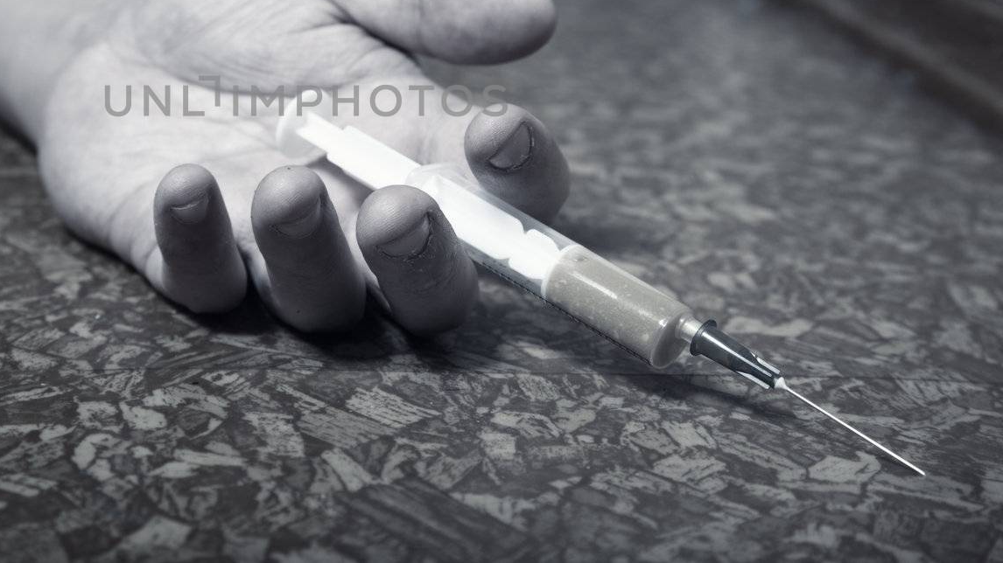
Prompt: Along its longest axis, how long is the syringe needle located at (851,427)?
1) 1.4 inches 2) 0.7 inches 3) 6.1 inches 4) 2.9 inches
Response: 1)

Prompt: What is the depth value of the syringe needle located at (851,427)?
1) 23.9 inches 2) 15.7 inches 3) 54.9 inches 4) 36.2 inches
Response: 2)

